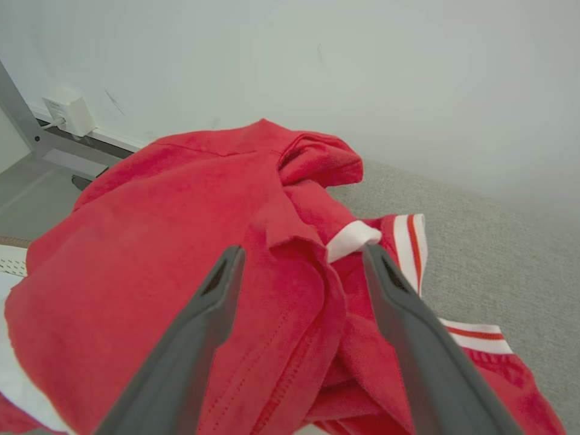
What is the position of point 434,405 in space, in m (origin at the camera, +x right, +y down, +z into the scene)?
(0.028, 0.037, 0.057)

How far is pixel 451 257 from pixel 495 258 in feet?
0.108

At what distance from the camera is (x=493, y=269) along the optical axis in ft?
0.665

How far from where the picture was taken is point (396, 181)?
0.272 metres

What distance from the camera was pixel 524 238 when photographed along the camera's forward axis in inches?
8.88

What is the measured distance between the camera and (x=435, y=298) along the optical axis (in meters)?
0.186

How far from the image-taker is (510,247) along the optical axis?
218 millimetres

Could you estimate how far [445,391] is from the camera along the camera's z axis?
0.057 metres

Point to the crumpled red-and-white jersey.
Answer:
(152, 241)

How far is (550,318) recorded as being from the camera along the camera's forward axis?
0.178 meters

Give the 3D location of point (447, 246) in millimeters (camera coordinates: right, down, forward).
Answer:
(115, 22, 215)

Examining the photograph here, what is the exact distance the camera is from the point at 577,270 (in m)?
0.205

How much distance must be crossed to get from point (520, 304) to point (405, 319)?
165 mm
